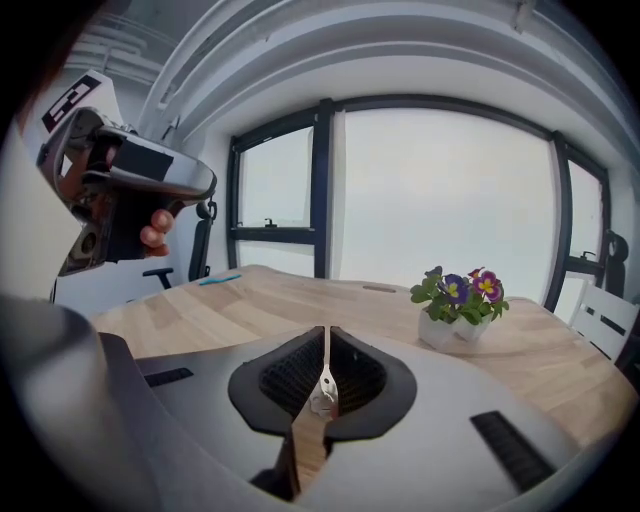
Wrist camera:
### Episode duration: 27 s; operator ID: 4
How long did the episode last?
27 s

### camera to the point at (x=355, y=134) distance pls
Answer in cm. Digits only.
78.4

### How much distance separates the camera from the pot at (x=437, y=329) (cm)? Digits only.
22.3

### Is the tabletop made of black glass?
No, it's light wood.

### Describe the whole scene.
A gripper with black fingers is in front of a wooden table that has flowers in white pots on it. On the left, a hand holds another handheld device with a shiny body. Behind the table are large, bright windows, with chairs at the sides and pipes along the ceiling.

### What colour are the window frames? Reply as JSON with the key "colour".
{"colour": "black"}

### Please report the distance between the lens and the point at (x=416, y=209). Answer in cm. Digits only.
74.5

